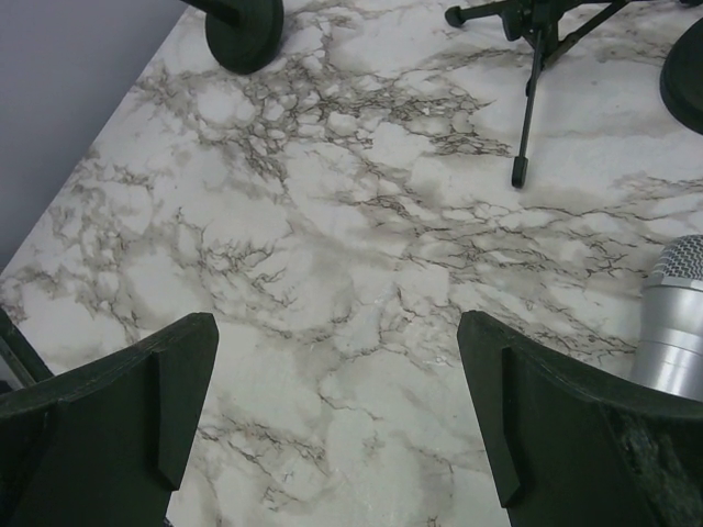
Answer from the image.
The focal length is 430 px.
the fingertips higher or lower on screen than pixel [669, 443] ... higher
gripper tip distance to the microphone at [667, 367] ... 17.7 cm
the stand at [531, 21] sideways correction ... right 13.0 cm
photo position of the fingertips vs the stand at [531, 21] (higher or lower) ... lower
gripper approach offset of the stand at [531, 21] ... 23.8 cm
